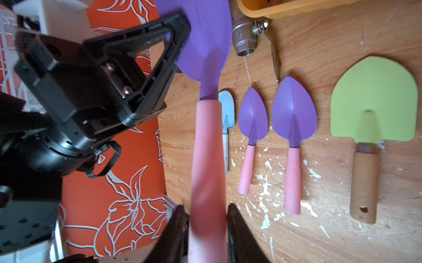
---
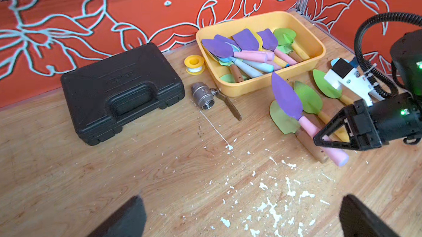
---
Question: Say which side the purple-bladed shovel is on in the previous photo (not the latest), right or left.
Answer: Right.

